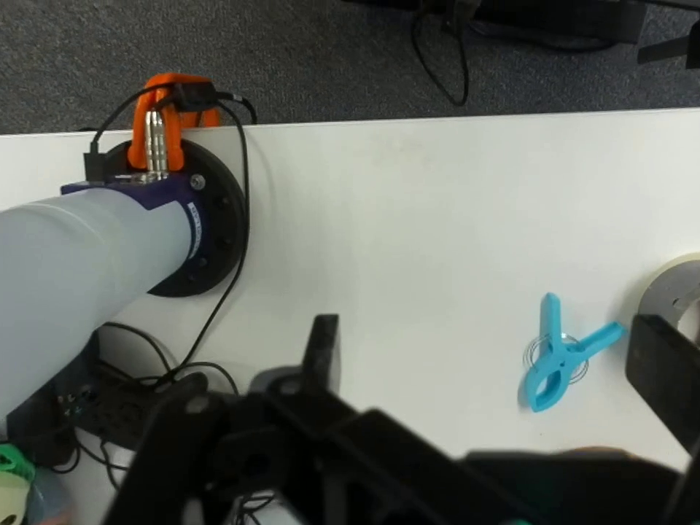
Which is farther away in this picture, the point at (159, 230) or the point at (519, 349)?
the point at (519, 349)
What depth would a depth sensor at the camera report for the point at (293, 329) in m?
0.568 m
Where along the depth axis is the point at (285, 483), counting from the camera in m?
0.116 m
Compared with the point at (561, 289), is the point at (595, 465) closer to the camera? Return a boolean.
true
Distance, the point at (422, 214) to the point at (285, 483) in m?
0.424 m
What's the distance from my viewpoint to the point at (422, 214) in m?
0.520 m
